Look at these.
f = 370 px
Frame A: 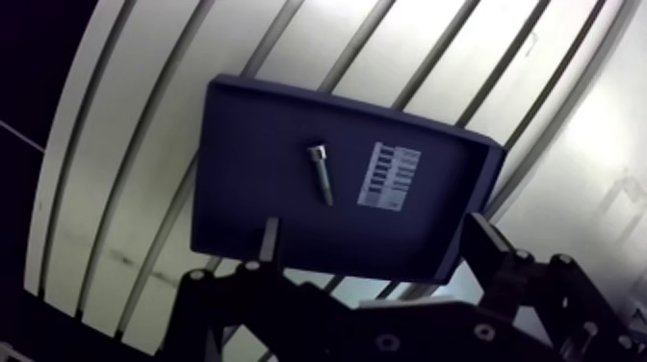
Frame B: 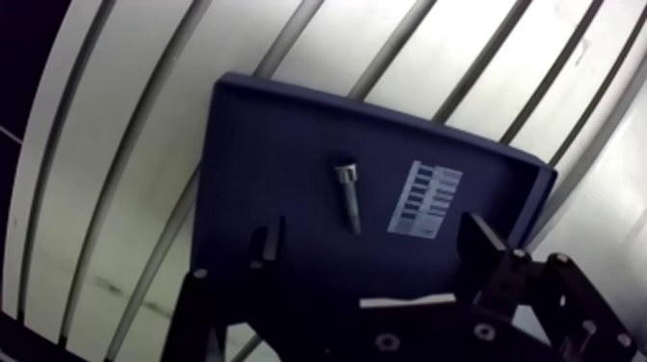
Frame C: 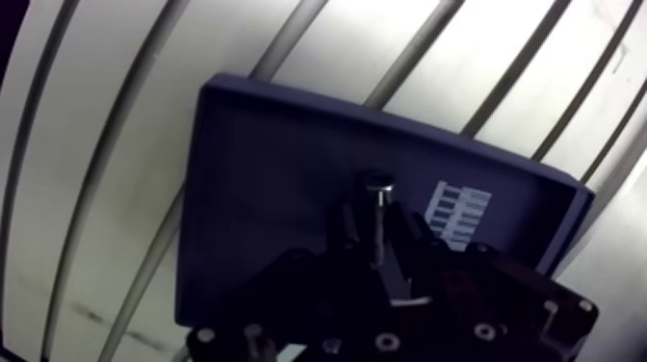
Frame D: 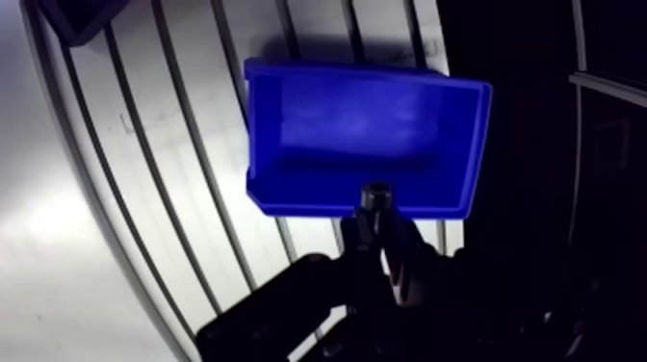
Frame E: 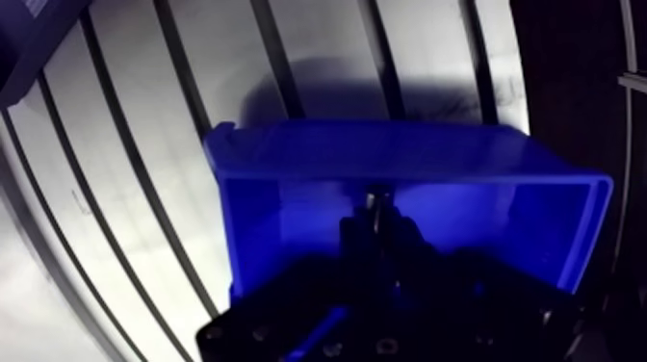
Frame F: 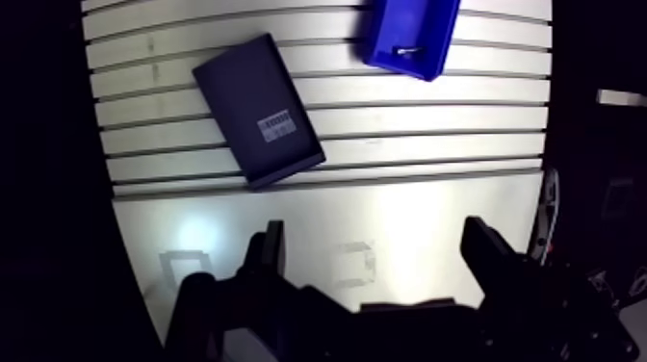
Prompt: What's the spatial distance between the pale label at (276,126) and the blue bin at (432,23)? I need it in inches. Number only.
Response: 11.3

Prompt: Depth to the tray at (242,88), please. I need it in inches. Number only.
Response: 21.0

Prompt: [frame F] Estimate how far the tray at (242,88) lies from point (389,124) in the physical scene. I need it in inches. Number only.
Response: 9.2

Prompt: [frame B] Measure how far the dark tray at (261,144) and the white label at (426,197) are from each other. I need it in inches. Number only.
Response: 4.2

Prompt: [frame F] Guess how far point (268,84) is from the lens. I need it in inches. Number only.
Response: 21.0

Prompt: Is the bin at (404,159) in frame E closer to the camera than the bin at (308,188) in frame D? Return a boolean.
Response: True

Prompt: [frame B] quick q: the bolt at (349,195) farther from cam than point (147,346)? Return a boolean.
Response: False

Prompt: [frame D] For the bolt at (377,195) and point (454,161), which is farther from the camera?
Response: point (454,161)

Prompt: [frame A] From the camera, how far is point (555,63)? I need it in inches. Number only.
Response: 9.5

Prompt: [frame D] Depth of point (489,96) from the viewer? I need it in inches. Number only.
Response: 8.8

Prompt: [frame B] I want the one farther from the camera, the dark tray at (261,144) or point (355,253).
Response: point (355,253)

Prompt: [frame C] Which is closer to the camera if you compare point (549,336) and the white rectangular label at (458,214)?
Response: point (549,336)

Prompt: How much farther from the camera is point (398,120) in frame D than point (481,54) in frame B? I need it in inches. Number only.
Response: 4.2

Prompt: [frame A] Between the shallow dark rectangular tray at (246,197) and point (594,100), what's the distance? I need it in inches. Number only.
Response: 12.0

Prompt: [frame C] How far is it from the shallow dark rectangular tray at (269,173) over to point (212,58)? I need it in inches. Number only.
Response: 2.3

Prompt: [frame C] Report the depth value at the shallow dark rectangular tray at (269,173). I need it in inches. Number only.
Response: 6.7

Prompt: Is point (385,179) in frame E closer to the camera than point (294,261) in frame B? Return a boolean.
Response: True

